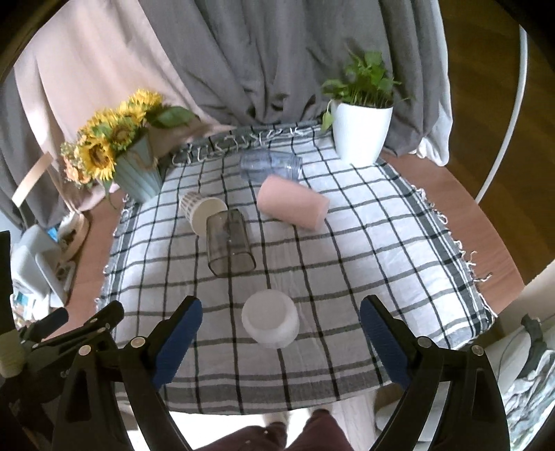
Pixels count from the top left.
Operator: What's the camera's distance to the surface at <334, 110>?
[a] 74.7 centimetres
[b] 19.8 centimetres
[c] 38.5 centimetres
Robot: c
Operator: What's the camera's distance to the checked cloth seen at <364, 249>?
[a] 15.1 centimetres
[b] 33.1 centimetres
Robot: b
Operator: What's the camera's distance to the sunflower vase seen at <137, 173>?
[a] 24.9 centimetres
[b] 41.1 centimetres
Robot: b
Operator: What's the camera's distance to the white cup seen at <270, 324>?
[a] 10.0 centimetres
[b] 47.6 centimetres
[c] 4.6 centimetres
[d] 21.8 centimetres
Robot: d
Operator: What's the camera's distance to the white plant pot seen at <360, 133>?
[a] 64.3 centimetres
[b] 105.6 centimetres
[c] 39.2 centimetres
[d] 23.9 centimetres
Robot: c
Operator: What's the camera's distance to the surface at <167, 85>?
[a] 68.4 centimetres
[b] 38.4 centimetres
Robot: b
